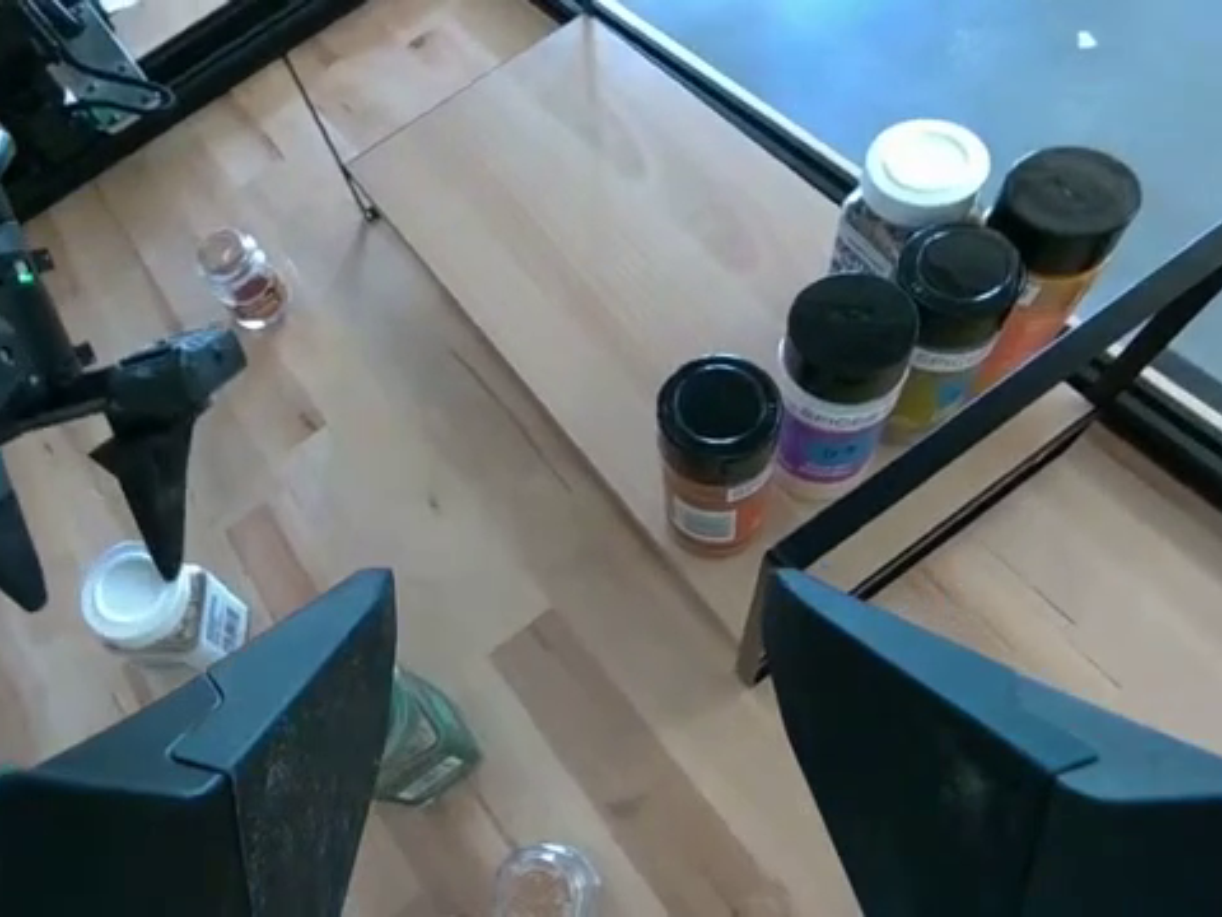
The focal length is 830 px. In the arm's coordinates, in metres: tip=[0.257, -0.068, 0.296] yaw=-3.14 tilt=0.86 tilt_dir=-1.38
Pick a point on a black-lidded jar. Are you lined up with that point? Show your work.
Black-lidded jar: at (851, 322)
Spot straight below the gripper: (674, 810)
Offset right in the image ~ 0.081 m
Offset up in the image ~ 0.147 m
Image right, in the arm's axes = (cos(yaw), sin(yaw)) = (cos(-3.14), sin(-3.14)) = (-1.000, -0.002)
Image up, in the arm's axes = (-sin(yaw), cos(yaw)) = (0.002, -1.000)
Move = offset right * image right + offset up * image up = 0.081 * (-1.000, -0.002) + 0.147 * (0.002, -1.000) = (-0.081, -0.147) m
Target = tip + move = (0.257, -0.068) + (-0.081, -0.147) = (0.176, -0.215) m
Length of the move = sqrt((-0.081)**2 + (-0.147)**2) = 0.168 m
Lined up (within 0.02 m)? 0.168 >= 0.02, so no
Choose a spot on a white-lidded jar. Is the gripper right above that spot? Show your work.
White-lidded jar: at (171, 622)
Spot straight below the gripper: (674, 810)
Offset right in the image ~ -0.217 m
Offset up in the image ~ 0.074 m
Image right, in the arm's axes = (cos(yaw), sin(yaw)) = (cos(-3.14), sin(-3.14)) = (-1.000, -0.002)
Image up, in the arm's axes = (-sin(yaw), cos(yaw)) = (0.002, -1.000)
Move = offset right * image right + offset up * image up = -0.217 * (-1.000, -0.002) + 0.074 * (0.002, -1.000) = (0.217, -0.074) m
Target = tip + move = (0.257, -0.068) + (0.217, -0.074) = (0.474, -0.142) m
Length of the move = sqrt(0.217**2 + (-0.074)**2) = 0.229 m
Lined up (within 0.02 m)? 0.229 >= 0.02, so no
